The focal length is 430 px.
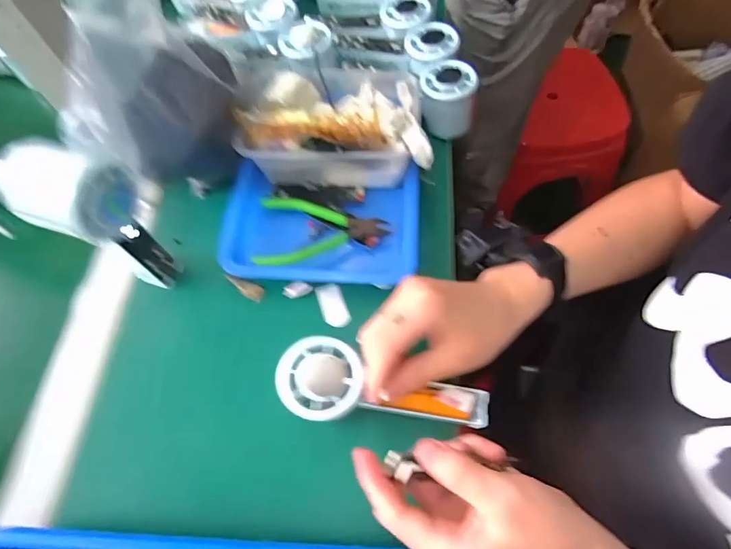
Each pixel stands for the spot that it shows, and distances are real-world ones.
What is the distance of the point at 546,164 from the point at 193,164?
697mm

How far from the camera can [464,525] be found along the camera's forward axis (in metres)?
0.243

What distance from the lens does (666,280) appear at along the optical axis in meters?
0.329

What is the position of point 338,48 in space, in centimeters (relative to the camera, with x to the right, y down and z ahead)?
(-3.0, -26.3, 50.3)

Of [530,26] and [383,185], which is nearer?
[383,185]

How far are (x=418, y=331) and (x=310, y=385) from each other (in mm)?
86

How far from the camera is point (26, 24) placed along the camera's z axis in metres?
0.305

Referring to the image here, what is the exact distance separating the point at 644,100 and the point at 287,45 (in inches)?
43.16

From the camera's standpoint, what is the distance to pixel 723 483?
270 mm

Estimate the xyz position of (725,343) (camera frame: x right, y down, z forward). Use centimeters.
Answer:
(24.7, 4.7, 27.8)

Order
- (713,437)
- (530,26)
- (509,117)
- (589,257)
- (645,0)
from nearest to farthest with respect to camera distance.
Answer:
(713,437) < (589,257) < (530,26) < (509,117) < (645,0)

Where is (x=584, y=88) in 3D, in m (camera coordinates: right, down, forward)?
(0.457, -0.386, 0.863)

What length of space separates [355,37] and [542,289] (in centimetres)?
36.9

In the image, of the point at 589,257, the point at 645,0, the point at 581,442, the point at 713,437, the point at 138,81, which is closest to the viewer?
the point at 713,437

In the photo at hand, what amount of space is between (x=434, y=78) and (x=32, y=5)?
322 mm

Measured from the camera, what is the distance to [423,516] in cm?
24.9

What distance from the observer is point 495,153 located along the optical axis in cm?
73.8

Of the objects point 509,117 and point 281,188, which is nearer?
point 281,188

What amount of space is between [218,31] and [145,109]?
25.1 centimetres

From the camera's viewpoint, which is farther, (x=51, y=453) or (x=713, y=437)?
(x=51, y=453)

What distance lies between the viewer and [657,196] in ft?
1.176

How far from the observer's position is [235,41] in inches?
20.25

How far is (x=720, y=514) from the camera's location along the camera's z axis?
0.277 m
